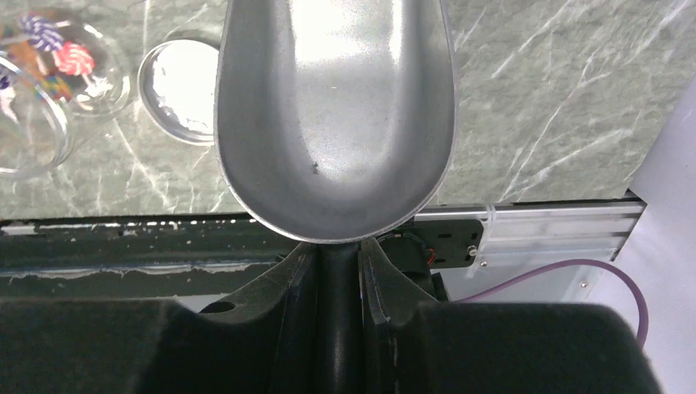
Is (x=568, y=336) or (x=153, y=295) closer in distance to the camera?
(x=568, y=336)

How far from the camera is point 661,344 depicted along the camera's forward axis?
0.393 meters

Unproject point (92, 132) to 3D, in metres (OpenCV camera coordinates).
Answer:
(-0.230, -0.055, 0.309)

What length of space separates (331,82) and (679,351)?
0.472 m

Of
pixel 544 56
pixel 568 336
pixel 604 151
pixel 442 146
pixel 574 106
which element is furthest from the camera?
pixel 604 151

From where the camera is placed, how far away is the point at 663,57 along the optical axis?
0.311m

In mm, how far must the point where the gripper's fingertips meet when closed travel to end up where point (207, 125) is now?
221

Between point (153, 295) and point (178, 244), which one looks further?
point (153, 295)

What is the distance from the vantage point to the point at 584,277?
47.9 centimetres

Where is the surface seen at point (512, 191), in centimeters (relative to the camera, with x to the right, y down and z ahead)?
(17.2, -0.4, 38.7)

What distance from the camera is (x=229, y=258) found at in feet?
1.333

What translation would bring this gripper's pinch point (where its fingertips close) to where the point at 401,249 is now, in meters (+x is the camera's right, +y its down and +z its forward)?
(0.054, 0.037, 0.217)

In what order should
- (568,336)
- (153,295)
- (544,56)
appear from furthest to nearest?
(153,295)
(544,56)
(568,336)

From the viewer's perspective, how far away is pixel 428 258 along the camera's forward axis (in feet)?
1.334

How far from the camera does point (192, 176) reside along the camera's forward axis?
1.127ft

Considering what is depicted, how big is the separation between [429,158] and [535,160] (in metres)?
0.285

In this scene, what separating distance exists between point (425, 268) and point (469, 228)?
0.086 meters

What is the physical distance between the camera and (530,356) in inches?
1.20

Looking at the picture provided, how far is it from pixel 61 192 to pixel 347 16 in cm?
35.3

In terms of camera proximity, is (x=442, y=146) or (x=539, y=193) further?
(x=539, y=193)

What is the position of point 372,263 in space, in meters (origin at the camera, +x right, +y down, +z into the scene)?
(0.005, 0.020, 0.105)

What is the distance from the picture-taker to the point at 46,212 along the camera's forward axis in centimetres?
35.4

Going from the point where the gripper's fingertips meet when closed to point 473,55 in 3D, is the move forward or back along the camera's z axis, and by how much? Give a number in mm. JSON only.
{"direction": "forward", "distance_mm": 147}

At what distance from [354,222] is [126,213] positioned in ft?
1.072

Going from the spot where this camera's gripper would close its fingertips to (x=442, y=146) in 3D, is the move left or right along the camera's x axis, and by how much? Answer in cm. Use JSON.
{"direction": "right", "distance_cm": 3.6}

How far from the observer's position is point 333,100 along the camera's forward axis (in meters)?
0.147

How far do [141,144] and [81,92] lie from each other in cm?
5.8
